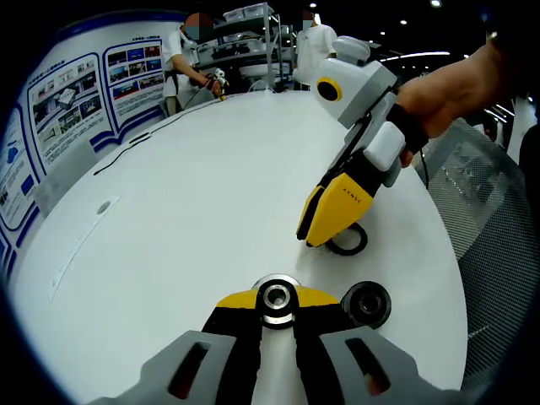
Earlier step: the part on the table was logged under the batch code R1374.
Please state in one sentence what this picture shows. The picture shows two grippers with yellow and black fingers above a white table, one of them grasping a round metal part and the other positioned beside a black ring.
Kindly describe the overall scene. A white table with a curved edge fills most of the view, with a gripper at the bottom holding a round metal part and a hand-held gripper on the right beside a black ring. A further round black part rests on the table. Wall display panels, shelving and people are visible in the background.
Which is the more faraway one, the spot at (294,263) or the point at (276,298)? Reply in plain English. From the camera's viewpoint, the farther of the spot at (294,263) and the point at (276,298) is the spot at (294,263).
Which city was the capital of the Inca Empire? The capital of the Inca Empire was Cusco.
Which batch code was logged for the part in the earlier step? R1374
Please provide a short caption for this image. Two grippers handling round parts on a white table
